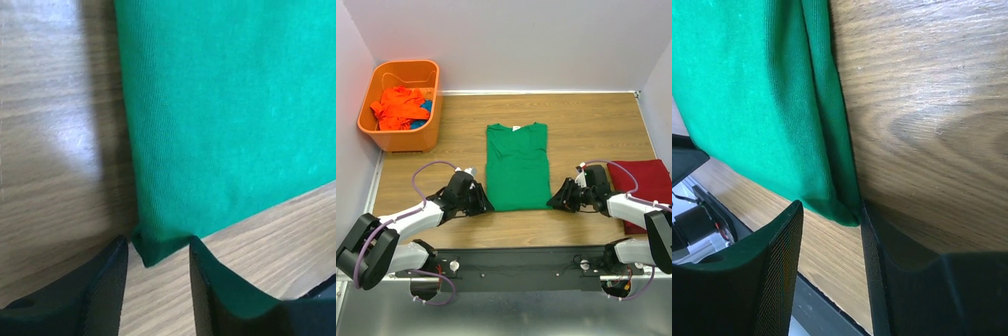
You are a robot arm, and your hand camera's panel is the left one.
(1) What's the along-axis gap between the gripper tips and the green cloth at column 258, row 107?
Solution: 4.3 centimeters
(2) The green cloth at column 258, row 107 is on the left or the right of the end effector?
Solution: right
